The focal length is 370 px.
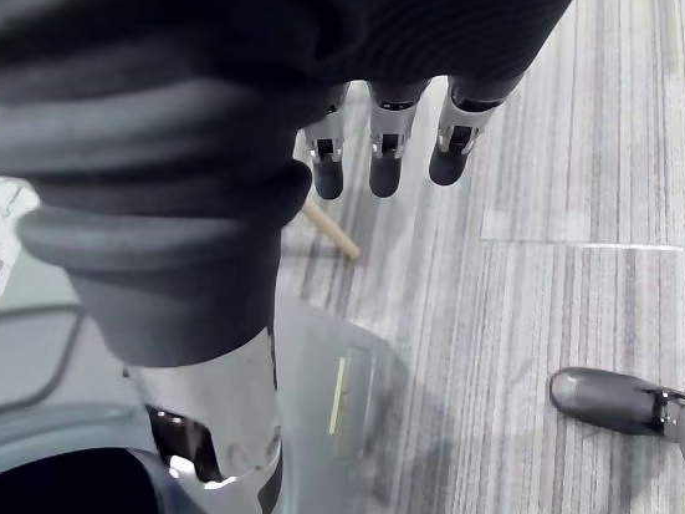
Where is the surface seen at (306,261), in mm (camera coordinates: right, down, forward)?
(-73, 10, 758)

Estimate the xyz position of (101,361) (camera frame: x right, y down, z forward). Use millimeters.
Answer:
(-141, 61, 216)

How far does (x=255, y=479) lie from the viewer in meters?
0.087

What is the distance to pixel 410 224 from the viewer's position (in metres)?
0.695

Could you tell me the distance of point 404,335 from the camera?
629 millimetres

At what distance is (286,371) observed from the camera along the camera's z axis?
1.251ft

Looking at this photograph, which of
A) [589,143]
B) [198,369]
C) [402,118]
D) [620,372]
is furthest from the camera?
[589,143]

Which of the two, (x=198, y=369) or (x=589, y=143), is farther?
(x=589, y=143)

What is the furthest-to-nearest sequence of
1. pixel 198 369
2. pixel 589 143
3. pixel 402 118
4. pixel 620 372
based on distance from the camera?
pixel 589 143, pixel 620 372, pixel 402 118, pixel 198 369

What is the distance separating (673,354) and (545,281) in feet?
0.564

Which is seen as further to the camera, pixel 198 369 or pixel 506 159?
pixel 506 159

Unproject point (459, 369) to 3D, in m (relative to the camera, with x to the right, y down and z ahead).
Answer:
(0.179, 0.172, 0.580)

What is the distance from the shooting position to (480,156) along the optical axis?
0.689m

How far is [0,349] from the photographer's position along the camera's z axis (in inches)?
6.77

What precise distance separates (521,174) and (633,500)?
479 mm

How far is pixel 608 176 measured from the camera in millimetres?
597

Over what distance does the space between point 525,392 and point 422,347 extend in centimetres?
15.6

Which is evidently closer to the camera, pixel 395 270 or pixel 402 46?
pixel 402 46

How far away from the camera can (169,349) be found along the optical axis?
2.46 inches

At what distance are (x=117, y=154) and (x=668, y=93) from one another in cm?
82.1

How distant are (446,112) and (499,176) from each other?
584 millimetres

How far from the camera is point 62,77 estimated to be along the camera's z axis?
0.043m

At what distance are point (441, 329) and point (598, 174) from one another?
0.345 metres
